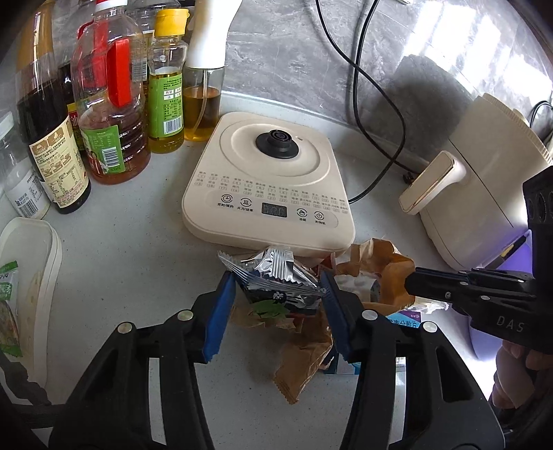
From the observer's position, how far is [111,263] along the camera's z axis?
0.147 meters

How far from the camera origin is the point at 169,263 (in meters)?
0.167

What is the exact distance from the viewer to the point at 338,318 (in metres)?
0.081

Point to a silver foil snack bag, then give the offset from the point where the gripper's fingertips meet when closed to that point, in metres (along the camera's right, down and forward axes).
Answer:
[277, 280], offset (0.001, -0.003, -0.019)

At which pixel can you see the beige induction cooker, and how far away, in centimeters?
(273, 187), 21.6 centimeters

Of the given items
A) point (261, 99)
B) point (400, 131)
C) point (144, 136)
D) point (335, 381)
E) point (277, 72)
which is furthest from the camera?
point (400, 131)

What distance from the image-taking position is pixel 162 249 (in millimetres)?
172

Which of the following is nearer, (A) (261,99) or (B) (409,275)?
(B) (409,275)

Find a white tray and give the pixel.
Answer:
(31, 277)

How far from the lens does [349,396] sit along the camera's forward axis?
13.1 cm

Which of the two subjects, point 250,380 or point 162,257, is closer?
point 250,380

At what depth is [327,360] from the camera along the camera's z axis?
0.441ft

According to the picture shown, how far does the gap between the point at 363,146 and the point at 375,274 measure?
0.862ft

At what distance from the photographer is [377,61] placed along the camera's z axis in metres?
0.229

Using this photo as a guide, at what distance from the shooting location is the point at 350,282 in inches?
6.36

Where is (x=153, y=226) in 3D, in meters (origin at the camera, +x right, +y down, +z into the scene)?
(-0.118, 0.004, 0.182)

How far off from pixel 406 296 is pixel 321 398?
0.110 metres

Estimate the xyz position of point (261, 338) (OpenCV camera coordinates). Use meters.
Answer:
(-0.011, 0.092, 0.151)

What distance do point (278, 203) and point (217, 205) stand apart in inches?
2.30

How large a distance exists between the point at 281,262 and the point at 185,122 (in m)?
0.237
